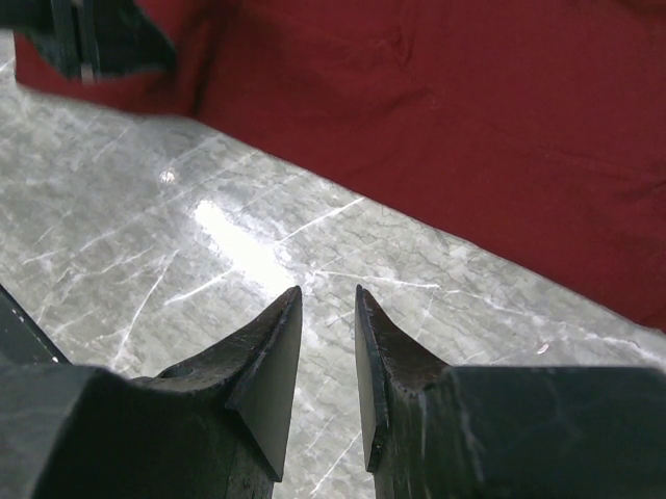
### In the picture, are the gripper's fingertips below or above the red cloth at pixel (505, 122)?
Below

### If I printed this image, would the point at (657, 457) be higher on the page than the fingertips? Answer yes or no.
No

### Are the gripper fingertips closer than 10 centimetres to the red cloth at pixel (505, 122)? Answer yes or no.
No

